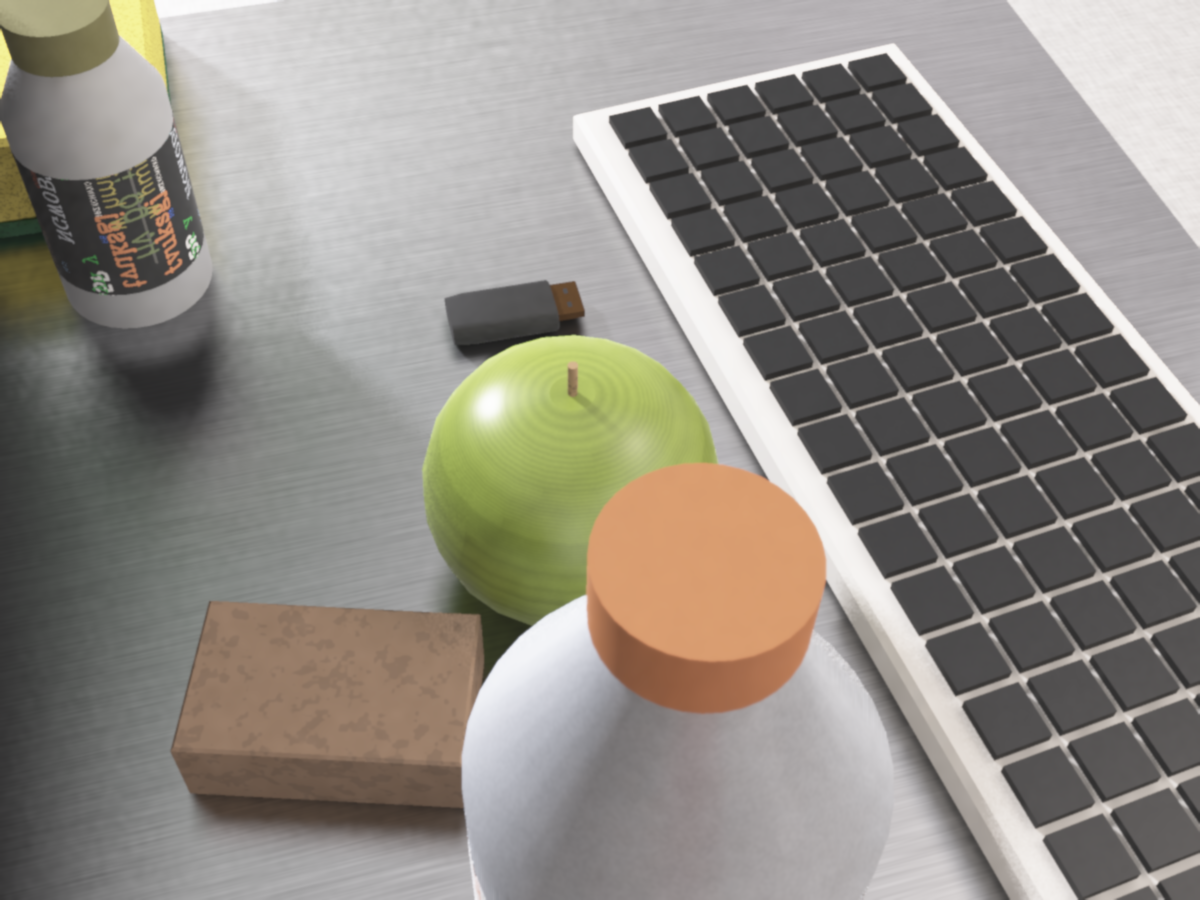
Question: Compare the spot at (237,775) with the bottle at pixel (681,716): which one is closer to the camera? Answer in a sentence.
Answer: For the spot at (237,775) versus the bottle at pixel (681,716), closer to the camera is the bottle at pixel (681,716).

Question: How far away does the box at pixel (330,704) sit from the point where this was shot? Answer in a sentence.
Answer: The estimated depth of the box at pixel (330,704) from the camera is 344 millimetres.

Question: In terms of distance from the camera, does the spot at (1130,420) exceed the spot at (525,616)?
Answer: Yes.

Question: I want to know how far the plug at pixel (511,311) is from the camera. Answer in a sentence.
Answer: The camera's distance to the plug at pixel (511,311) comes out to 450 millimetres.

